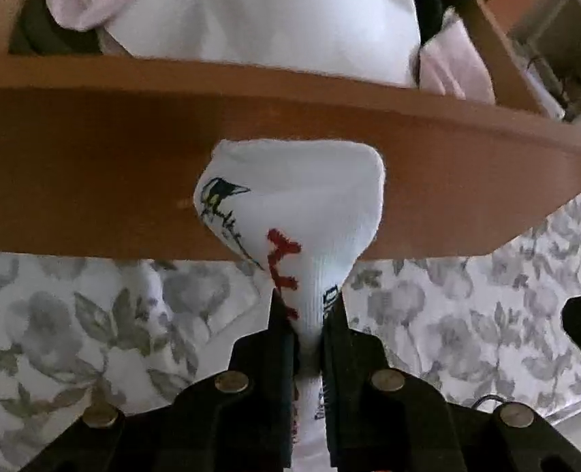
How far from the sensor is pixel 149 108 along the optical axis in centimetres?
12.6

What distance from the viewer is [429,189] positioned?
198 mm

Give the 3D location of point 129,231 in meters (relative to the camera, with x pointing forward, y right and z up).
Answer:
(0.205, -0.083, 0.001)

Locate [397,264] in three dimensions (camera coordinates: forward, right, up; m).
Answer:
(0.427, 0.111, -0.031)

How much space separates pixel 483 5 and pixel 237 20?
0.731ft

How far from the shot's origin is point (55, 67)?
0.112m

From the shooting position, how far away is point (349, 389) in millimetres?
79

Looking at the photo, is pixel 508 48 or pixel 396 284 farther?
pixel 396 284

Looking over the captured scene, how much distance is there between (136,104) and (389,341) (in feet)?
1.106

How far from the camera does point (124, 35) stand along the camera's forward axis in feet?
0.644

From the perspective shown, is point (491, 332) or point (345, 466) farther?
point (491, 332)

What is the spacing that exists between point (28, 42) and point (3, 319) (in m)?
0.237

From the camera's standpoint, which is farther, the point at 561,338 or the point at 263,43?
the point at 561,338

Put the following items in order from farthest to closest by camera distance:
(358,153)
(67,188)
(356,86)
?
(67,188), (356,86), (358,153)

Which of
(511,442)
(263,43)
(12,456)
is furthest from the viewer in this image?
(12,456)

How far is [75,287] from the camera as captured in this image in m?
0.332

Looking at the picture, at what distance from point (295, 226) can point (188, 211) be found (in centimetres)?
10.6

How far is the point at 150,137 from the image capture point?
0.458ft

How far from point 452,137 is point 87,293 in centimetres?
31.4

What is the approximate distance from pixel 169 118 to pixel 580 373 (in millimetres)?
562

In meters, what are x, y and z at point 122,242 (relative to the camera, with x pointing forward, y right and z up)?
(0.215, -0.091, -0.005)

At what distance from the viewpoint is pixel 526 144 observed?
0.549 feet

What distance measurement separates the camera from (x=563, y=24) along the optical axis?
68.2 cm
